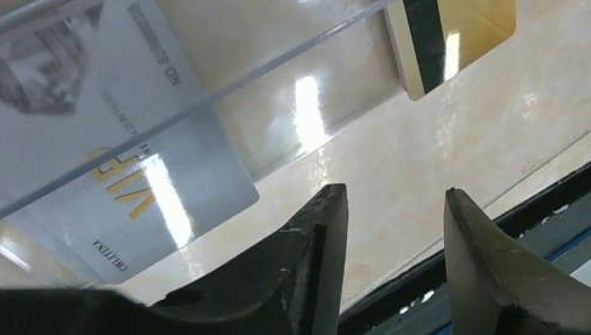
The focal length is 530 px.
Question: Checking: how far is the spot at [337, 158] from my camera right now?
Options: 49 mm | 102 mm | 213 mm
Answer: 213 mm

Question: So is the spot at [503, 244] further from the camera than 63 mm, would you say?
Options: Yes | No
Answer: Yes

Question: From the viewpoint of this shot, is the spot at [359, 307] under 200 mm away?
Options: No | Yes
Answer: No

Question: what depth is the spot at [328, 50] at
Options: 82 mm | 380 mm | 821 mm | 176 mm
Answer: 176 mm

Question: Is the spot at [532, 63] out past 520 mm from the camera?
Options: No | Yes
Answer: No

Question: The spot at [369, 141] is how far from the camera?
Options: 122 mm | 215 mm | 382 mm
Answer: 215 mm

Question: How far from the camera would you say the spot at [94, 148] is?
Options: 161 mm | 247 mm
Answer: 161 mm

